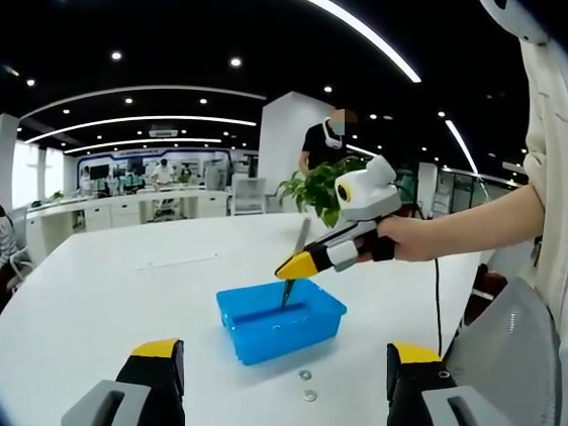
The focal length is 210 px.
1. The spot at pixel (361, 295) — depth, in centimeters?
41.4 centimeters from the camera.
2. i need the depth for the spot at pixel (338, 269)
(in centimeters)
Roughly 24.4 centimeters.
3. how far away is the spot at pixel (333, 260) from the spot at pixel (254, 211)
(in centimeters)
Somewhere around 285.8 centimeters.
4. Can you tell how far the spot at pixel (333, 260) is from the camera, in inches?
9.2 inches, roughly.
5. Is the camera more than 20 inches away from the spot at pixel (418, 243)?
no
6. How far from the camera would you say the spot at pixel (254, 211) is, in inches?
The spot at pixel (254, 211) sits about 120.0 inches away.
